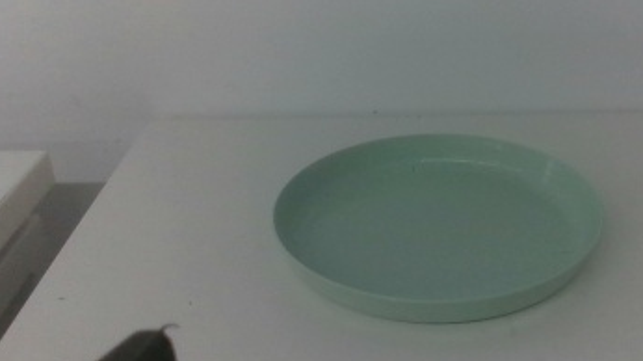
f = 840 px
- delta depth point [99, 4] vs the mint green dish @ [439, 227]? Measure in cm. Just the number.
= 14.2
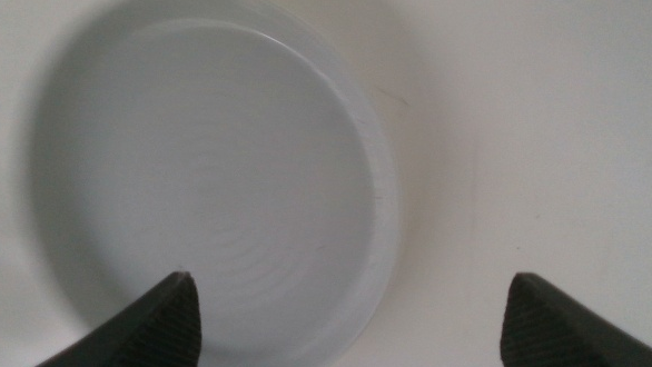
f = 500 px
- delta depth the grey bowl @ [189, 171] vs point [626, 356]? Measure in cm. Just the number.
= 15.5
